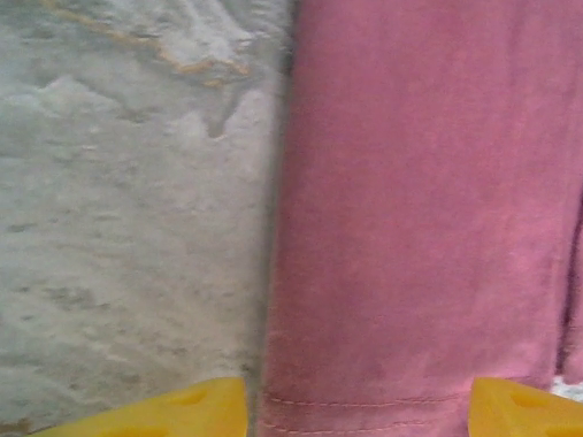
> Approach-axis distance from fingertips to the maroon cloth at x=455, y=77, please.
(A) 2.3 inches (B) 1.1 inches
(A)
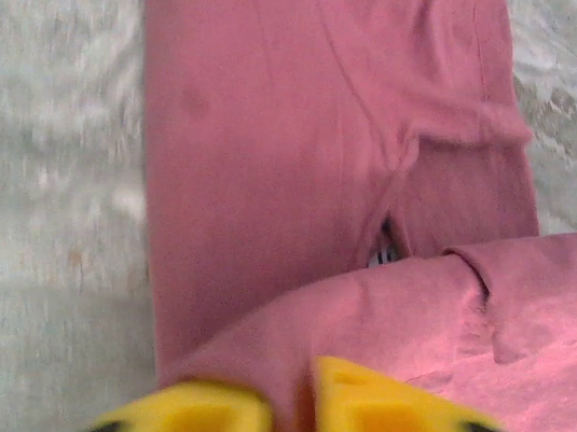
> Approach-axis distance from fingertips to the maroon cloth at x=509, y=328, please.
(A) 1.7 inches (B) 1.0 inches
(A)
